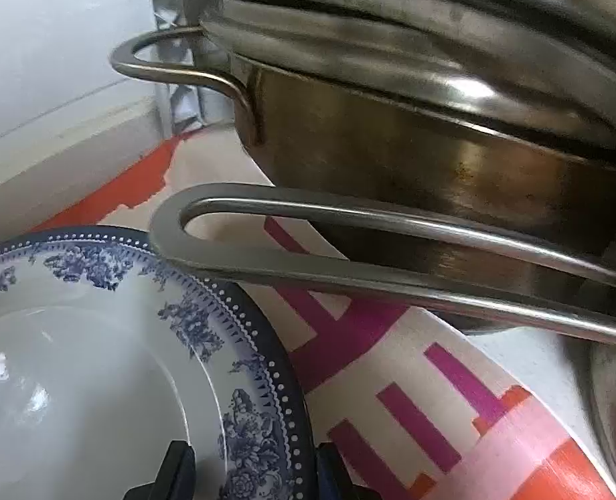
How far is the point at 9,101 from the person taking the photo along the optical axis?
0.157 metres

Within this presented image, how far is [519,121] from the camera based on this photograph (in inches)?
3.48

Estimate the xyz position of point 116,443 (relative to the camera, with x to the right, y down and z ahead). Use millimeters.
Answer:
(-58, 57, 104)

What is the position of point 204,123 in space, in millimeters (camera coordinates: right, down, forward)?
(-52, -68, 206)

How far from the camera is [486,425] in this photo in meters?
0.127

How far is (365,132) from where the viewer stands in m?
0.110

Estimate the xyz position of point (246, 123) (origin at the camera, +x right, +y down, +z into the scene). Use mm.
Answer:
(-20, -44, 136)

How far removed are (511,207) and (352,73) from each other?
5.4 centimetres

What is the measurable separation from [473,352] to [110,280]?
13.2cm

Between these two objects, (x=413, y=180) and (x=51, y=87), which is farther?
(x=51, y=87)

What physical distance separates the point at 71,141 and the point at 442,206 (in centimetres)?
17.9

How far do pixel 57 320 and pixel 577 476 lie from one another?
203 mm

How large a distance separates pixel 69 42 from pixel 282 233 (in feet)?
0.486

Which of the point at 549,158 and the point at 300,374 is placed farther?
the point at 300,374

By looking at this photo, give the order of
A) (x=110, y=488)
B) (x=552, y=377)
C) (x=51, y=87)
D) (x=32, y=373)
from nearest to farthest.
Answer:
(x=110, y=488)
(x=32, y=373)
(x=552, y=377)
(x=51, y=87)

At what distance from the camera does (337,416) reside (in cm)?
13.0

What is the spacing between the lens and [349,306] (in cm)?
15.5

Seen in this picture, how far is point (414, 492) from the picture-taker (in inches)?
4.41

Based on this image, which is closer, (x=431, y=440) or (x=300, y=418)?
(x=300, y=418)

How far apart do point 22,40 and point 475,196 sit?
0.660 feet

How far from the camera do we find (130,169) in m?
0.205

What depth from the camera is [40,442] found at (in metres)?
0.102

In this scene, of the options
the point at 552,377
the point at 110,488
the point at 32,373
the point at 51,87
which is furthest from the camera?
the point at 51,87
